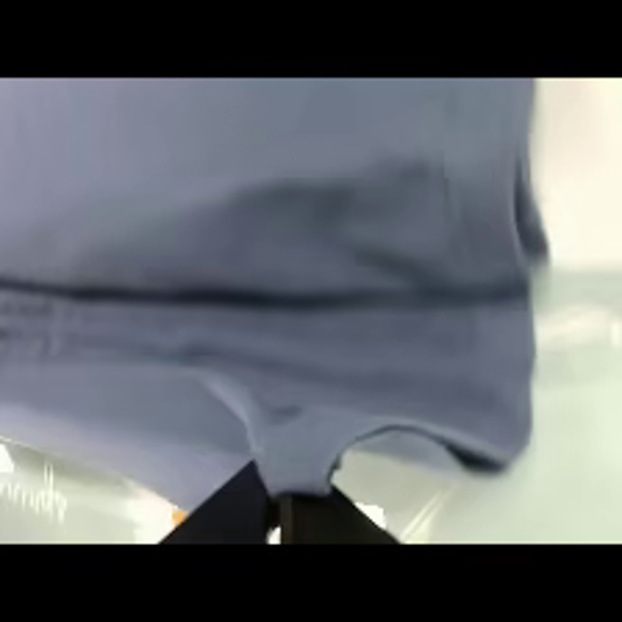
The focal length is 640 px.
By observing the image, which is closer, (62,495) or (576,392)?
(576,392)

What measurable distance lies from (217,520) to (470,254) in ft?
0.413

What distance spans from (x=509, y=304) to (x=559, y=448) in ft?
0.180

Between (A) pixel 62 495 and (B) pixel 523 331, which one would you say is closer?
(B) pixel 523 331

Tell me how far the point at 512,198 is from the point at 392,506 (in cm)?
14.0

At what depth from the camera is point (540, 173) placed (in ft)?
0.642

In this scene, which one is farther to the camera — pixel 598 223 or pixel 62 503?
pixel 62 503

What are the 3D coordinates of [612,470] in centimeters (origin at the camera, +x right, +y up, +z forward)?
(11.6, -4.2, 21.6)

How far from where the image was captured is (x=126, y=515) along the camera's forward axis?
399mm

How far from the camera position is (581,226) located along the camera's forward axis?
19.4 cm

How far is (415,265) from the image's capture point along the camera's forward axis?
8.53 inches

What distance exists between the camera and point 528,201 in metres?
0.200

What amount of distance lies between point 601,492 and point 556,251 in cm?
8.7

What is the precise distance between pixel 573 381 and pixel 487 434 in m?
0.036

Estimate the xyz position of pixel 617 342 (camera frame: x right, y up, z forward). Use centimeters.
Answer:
(10.9, 0.1, 20.0)

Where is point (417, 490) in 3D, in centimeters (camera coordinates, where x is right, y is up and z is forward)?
(6.2, -6.0, 26.5)

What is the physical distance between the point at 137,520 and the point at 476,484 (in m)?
0.224

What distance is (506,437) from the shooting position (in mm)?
232

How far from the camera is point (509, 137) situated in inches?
7.67

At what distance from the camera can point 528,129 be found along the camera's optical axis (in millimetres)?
192

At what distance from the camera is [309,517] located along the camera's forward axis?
0.476 feet
